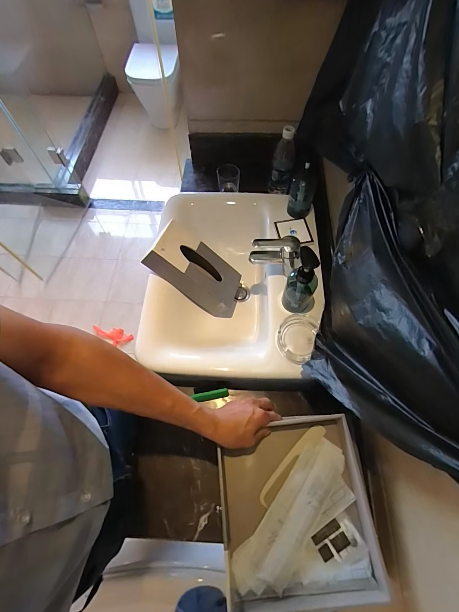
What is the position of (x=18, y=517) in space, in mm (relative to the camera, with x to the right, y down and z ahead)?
(-181, 182, 239)

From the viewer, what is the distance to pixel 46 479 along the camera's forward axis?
265mm

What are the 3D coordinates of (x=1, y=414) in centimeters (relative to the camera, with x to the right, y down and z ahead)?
(-19.3, 9.2, 23.7)

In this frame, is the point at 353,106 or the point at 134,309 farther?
the point at 134,309

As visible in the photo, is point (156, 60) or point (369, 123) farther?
point (156, 60)

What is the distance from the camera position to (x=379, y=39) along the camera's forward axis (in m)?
0.373

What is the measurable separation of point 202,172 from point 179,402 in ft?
2.859

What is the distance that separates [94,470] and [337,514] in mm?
379

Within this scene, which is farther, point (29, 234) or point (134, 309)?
point (29, 234)

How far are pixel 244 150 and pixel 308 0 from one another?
39.4cm

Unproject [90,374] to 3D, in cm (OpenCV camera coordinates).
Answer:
(-17.1, 8.5, 34.3)

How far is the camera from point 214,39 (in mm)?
1046

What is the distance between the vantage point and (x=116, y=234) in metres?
2.140

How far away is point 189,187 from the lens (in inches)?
39.71

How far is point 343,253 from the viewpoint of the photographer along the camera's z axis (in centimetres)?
47.3

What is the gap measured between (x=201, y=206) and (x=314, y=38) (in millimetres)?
647

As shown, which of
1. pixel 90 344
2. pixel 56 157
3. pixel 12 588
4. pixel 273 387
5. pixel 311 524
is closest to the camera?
pixel 12 588

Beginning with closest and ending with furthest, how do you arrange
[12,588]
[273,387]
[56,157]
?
[12,588], [273,387], [56,157]

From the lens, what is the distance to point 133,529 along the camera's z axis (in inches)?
21.85

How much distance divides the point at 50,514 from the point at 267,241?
1.829 ft

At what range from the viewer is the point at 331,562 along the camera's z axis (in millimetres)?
414

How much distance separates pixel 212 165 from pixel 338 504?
3.318ft

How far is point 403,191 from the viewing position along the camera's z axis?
1.099 ft
